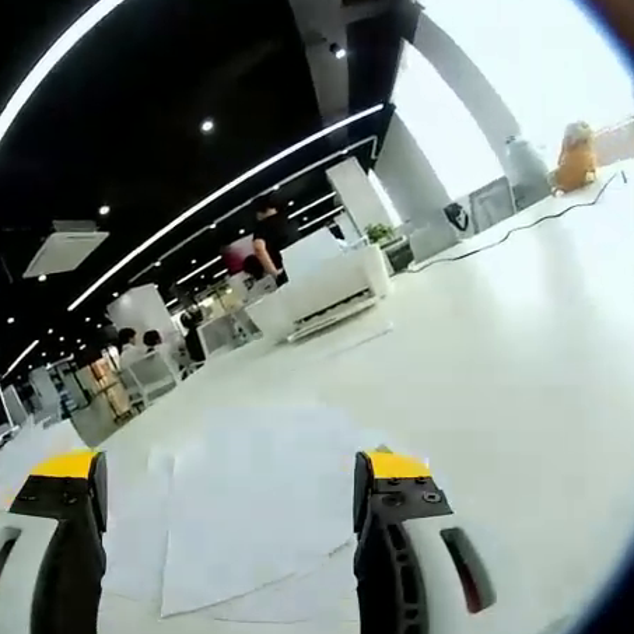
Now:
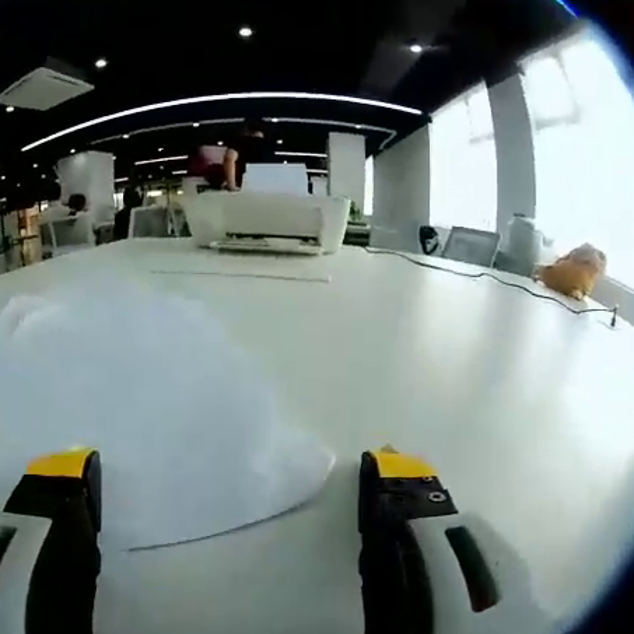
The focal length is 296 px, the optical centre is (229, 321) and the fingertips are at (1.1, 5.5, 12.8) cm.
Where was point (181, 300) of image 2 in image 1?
[292, 400]
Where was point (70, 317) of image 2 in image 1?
[208, 448]
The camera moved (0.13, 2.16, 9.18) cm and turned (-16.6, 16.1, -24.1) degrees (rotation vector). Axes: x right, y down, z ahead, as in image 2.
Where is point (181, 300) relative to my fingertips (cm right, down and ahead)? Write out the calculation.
Match in image 1: (292, 400)
Lens distortion: too large to triangulate
Depth ≈ 34.0 cm
Right of the camera = (x - centre x) * depth / focal length = (181 - 229) * 34.0 / 296 = -5.5 cm
Down from the camera = (y - centre y) * depth / focal length = (300 - 321) * 34.0 / 296 = -2.4 cm
From the fingertips = (right, down, depth) - fingertips = (-5.5, -2.4, 34.0) - (1.1, 5.5, 12.8) = (-6.6, -7.9, 21.2) cm
Between the fingers? no
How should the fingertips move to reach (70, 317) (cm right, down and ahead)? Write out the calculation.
Match in image 1: (208, 448)
Lens distortion: too large to triangulate
Depth ≈ 28.9 cm
Right of the camera ≈ -17.2 cm
Down from the camera ≈ -0.5 cm
From the fingertips = (right, down, depth) - fingertips = (-17.2, -0.5, 28.9) - (1.1, 5.5, 12.8) = (-18.3, -6.0, 16.1) cm
Between the fingers? no
